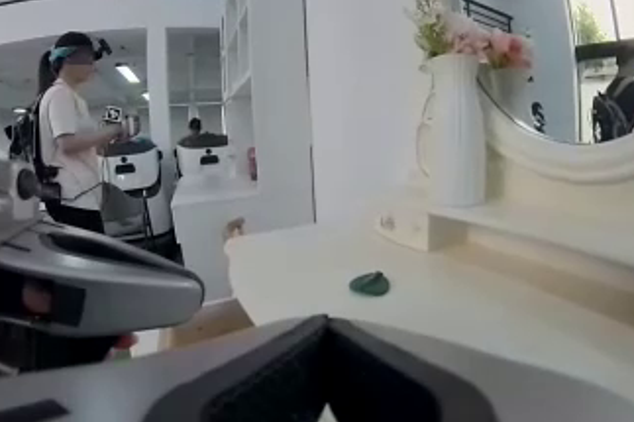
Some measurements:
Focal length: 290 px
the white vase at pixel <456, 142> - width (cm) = 8.0
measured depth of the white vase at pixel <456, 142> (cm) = 43.6
